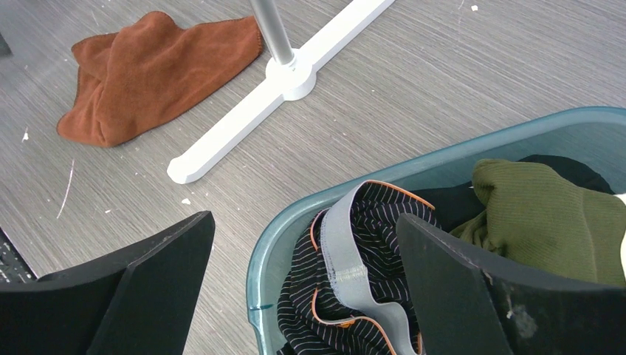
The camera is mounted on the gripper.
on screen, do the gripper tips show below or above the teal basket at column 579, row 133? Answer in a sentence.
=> In the photo, the gripper tips are below the teal basket at column 579, row 133.
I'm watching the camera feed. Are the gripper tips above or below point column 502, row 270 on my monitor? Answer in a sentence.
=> The gripper tips appear above point column 502, row 270 in the image.
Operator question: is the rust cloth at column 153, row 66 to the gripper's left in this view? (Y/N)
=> Y
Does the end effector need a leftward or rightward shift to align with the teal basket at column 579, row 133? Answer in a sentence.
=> Measured against the claw, the teal basket at column 579, row 133 lies right.
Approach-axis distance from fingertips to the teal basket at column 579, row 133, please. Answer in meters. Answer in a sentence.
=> In the gripper's forward direction, the gap from the tips to the teal basket at column 579, row 133 measures 0.111 meters.
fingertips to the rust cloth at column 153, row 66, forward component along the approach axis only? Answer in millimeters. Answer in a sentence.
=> The rust cloth at column 153, row 66 lies ahead of the gripper tips, along the gripper axis, by 278 millimeters.
